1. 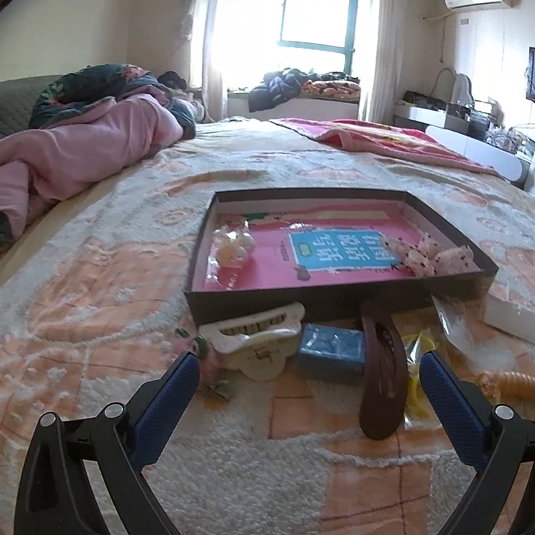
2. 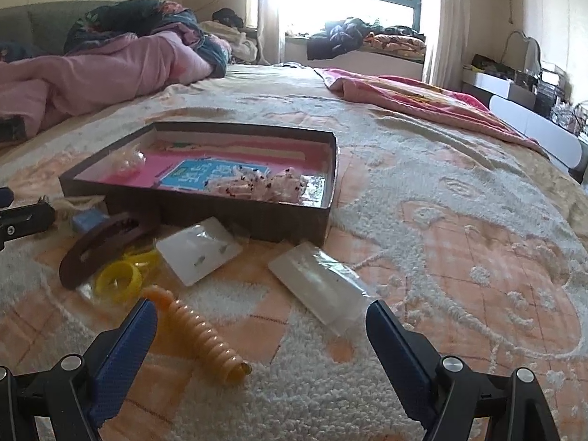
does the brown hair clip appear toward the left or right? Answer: Left
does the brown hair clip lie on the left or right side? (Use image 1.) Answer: Right
